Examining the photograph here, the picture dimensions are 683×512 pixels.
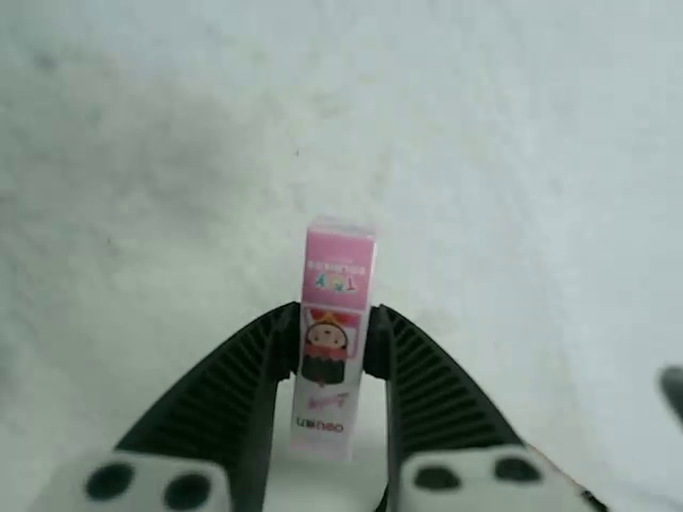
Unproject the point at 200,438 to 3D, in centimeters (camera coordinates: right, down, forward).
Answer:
(-2.7, 3.2, 8.5)

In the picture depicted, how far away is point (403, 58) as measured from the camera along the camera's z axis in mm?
186

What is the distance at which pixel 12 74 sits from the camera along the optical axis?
0.623ft

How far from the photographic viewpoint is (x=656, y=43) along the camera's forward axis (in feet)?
0.596

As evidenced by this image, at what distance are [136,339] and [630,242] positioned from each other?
9.42 inches

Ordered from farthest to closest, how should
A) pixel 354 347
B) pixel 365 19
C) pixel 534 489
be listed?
1. pixel 365 19
2. pixel 354 347
3. pixel 534 489

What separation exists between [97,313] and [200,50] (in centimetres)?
13.6

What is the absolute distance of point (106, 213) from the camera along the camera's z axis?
215mm

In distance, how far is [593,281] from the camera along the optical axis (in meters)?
0.223

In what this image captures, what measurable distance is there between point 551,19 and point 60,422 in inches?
12.34

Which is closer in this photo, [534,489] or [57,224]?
[534,489]

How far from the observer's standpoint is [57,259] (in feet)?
0.739

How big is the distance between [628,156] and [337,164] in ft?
0.394

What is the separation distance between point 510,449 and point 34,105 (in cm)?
21.4

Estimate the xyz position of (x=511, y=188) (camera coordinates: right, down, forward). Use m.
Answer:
(0.068, -0.029, 0.206)

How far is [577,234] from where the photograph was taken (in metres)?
0.214

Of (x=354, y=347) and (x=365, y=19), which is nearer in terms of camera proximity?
(x=354, y=347)

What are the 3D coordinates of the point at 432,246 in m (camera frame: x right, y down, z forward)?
(0.036, -0.004, 0.219)

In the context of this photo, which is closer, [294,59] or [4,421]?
[294,59]

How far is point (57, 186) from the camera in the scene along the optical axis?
8.25 inches

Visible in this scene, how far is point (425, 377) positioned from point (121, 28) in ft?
0.562

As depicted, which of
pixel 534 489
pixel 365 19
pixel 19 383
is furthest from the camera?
pixel 19 383

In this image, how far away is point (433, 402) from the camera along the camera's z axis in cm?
9.7
